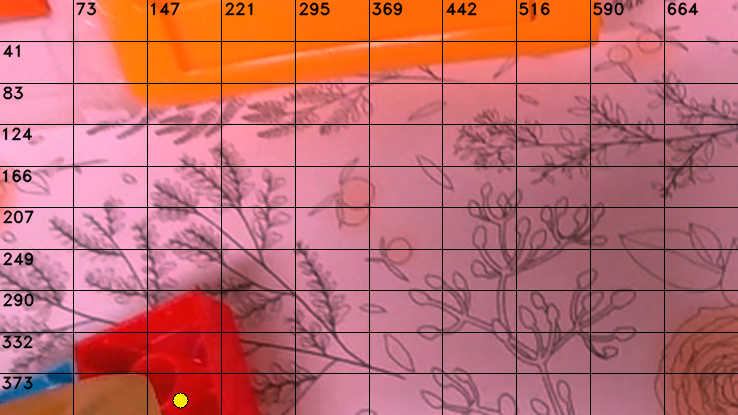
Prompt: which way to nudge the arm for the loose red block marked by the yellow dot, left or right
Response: left

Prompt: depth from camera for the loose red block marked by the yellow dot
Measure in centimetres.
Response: 17.3 cm

